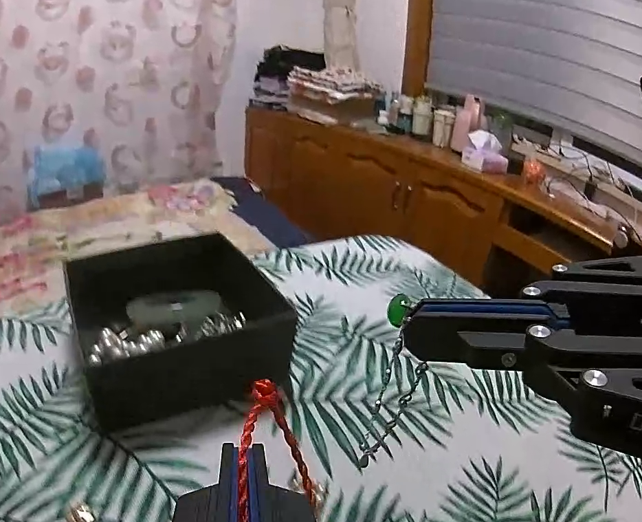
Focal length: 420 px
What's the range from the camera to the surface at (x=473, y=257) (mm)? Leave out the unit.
1340

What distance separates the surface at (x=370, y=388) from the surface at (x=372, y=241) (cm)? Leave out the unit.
25.5

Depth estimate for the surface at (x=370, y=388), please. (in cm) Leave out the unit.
28.3

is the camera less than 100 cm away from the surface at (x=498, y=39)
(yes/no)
no

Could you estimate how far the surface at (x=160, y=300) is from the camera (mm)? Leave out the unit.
314

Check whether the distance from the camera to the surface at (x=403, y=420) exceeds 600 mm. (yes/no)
no

